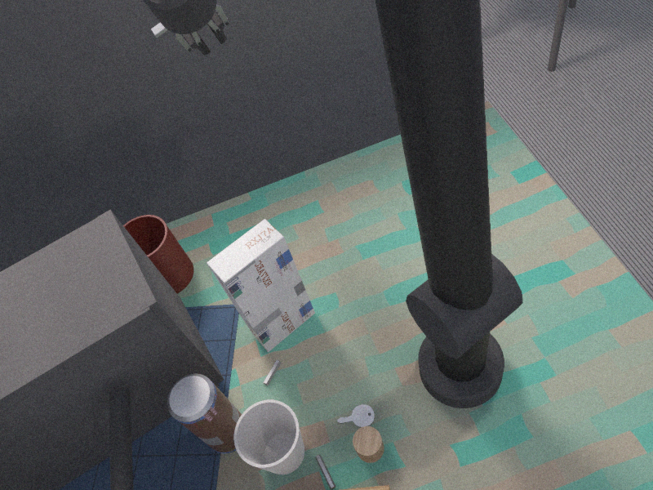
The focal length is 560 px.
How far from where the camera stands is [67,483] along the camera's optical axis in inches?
27.87

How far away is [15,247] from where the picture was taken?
1.09 m

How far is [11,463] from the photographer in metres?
0.62

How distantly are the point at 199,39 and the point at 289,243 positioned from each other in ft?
1.03

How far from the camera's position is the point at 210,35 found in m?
0.89

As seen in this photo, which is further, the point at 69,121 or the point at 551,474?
the point at 69,121

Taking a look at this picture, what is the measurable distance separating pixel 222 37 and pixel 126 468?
0.53 m

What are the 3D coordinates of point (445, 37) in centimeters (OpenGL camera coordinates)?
(6.7, 11.6, -31.6)

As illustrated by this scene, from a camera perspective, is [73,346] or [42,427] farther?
[42,427]

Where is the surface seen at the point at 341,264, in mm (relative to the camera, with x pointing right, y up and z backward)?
(22, -28, -825)

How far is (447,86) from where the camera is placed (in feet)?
1.12

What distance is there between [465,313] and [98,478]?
0.51 metres

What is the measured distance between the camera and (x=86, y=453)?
68.7cm

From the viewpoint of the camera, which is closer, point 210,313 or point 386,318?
point 386,318

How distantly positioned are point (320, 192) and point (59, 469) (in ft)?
1.72

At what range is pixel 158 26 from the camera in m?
0.67

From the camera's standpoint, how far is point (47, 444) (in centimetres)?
63.4
